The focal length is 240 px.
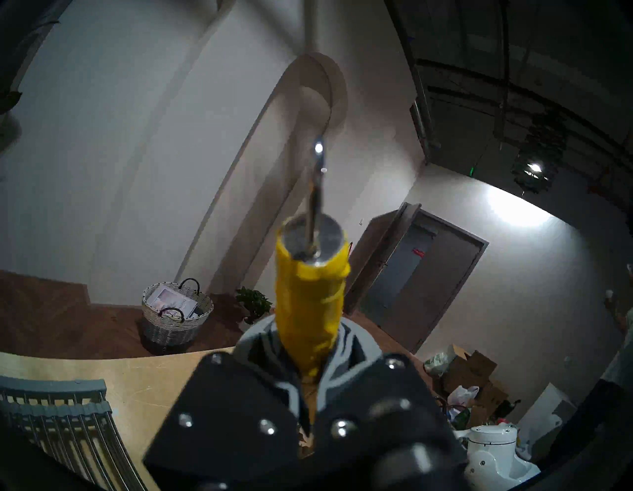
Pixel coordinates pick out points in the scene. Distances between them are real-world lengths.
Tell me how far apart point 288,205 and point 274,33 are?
131.4 cm

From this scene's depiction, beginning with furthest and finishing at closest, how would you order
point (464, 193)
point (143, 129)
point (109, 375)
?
point (464, 193) → point (143, 129) → point (109, 375)

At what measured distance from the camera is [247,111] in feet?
4.66

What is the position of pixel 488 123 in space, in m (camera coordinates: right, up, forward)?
(3.582, 2.420, 4.254)

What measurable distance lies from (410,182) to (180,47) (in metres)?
3.98

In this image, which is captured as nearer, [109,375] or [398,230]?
[109,375]

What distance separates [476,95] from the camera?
323.7 cm

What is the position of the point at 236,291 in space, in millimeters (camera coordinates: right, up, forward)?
(-748, -481, 2387)

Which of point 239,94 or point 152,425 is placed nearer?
point 152,425

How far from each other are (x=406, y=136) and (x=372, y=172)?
3.748 ft

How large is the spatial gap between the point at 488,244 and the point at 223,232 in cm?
392.6

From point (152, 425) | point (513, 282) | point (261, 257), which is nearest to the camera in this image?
point (152, 425)

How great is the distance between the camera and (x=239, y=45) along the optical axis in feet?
3.86

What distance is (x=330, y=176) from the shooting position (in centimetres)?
226.7

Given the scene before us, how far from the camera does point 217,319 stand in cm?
187.9

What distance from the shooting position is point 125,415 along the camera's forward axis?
282 millimetres

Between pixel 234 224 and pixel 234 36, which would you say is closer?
pixel 234 36

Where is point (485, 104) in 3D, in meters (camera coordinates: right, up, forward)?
(2.830, 2.259, 3.372)

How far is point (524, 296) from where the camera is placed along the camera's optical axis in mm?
3164

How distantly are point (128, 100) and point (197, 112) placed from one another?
1.246 ft

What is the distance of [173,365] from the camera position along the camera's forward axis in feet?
1.40

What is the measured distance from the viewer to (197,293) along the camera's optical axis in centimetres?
144.3

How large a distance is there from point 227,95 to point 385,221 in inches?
137.19
